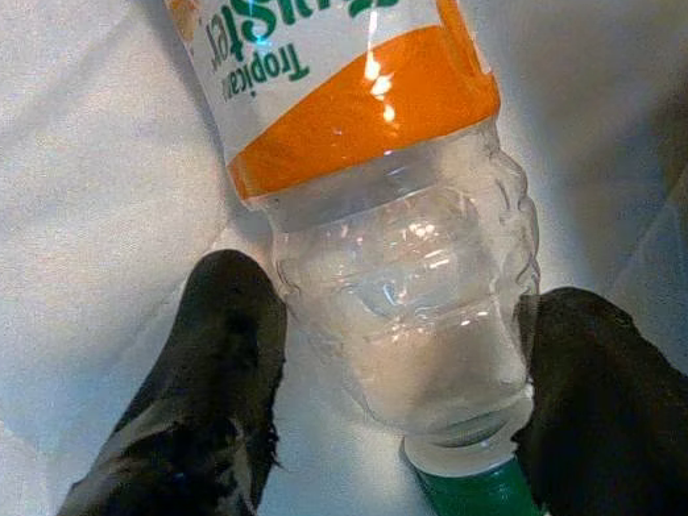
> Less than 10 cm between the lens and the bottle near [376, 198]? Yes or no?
Yes.
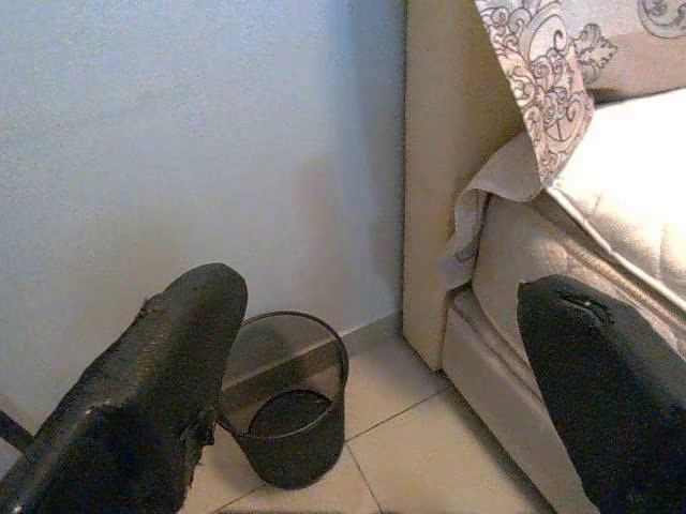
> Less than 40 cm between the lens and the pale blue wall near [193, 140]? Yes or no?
No.
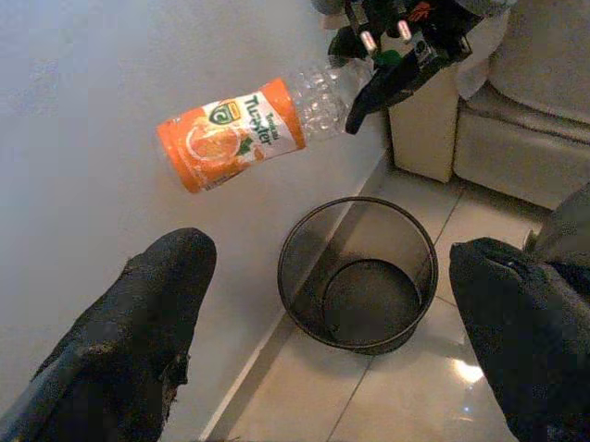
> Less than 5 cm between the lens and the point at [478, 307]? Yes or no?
No.
